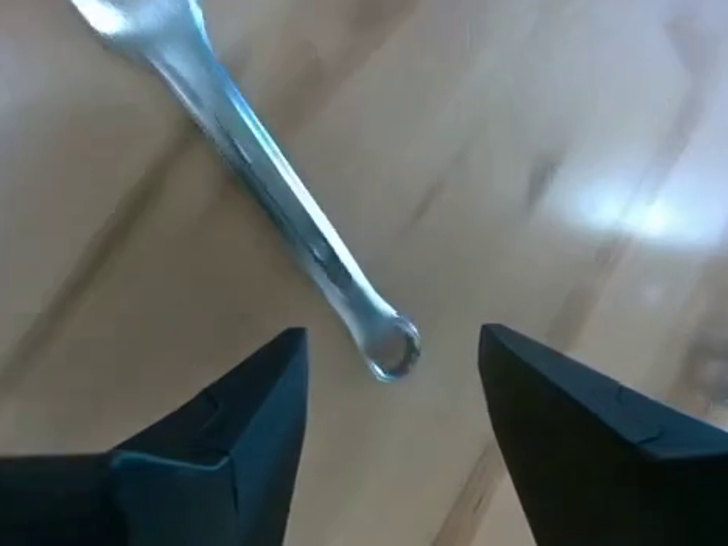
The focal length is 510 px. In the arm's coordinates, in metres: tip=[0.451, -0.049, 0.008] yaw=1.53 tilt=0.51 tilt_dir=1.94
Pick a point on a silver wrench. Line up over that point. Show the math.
Silver wrench: at (148, 21)
Going straight down, the gripper lands at: (364, 325)
Gap right in the image ≈ -0.047 m
Gap up in the image ≈ 0.065 m
Image right, in the arm's axes = (cos(yaw), sin(yaw)) = (cos(1.53), sin(1.53)) = (0.041, 0.999)
Image up, in the arm's axes = (-sin(yaw), cos(yaw)) = (-0.999, 0.041)
Move = gap right × image right + gap up × image up = -0.047 × (0.041, 0.999) + 0.065 × (-0.999, 0.041) = (-0.067, -0.044) m
Goal = tip + move = (0.451, -0.049) + (-0.067, -0.044) = (0.384, -0.093) m
Distance to move = √((-0.067)² + (-0.044)²) = 0.080 m
Lined up before moving (within 0.02 m)? 0.080 ≥ 0.02, so no
